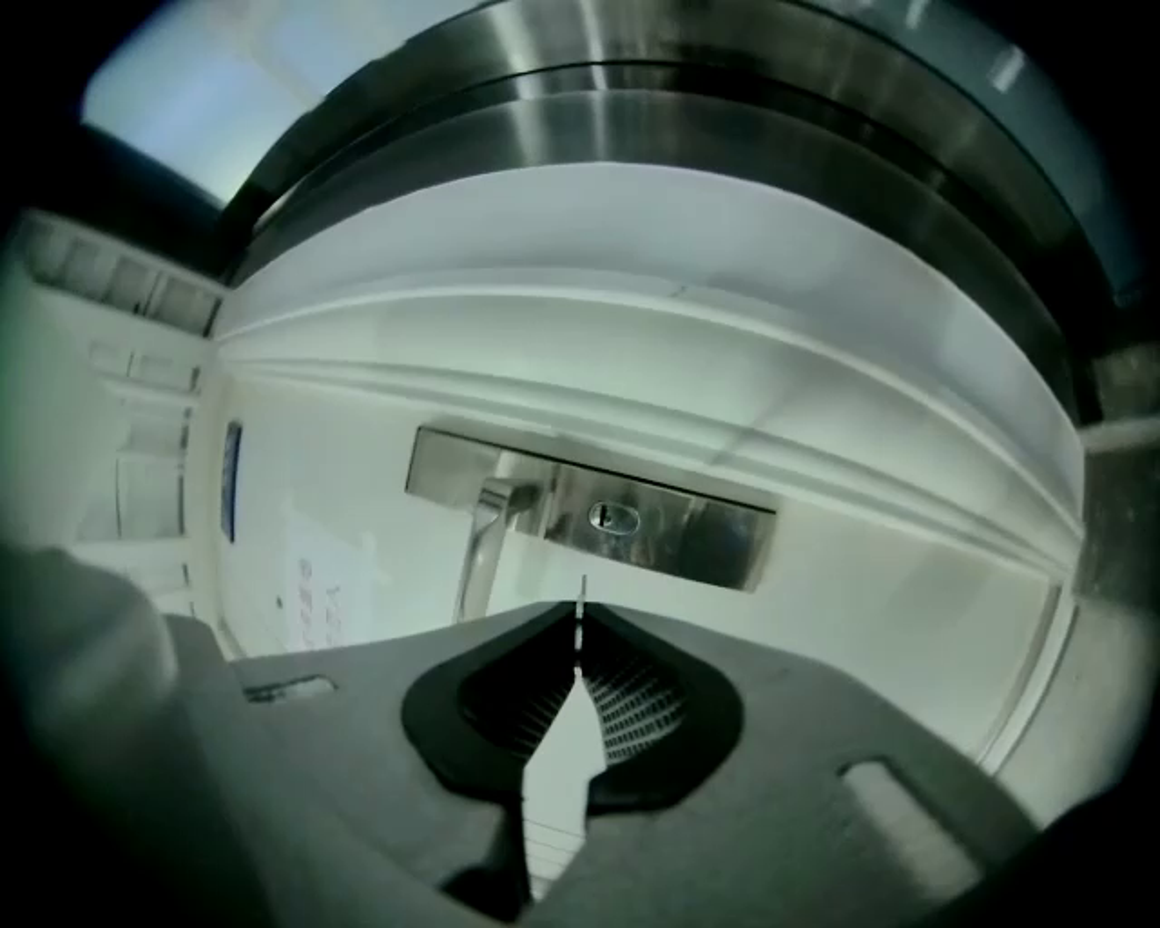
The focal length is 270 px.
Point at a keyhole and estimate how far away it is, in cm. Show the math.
Position in the image: (615, 517)
Opposite edges: (589, 510), (639, 527)
Apparent size = √((639 - 589)² + (527 - 510)²) = 53 px
Actual size ≈ 3.7 cm
Distance = focal length · actual size / apparent size = 270 · 3.7 / 53 = 18.8 cm
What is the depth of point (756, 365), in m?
0.143
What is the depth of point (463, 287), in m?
0.176
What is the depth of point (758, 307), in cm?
13.7
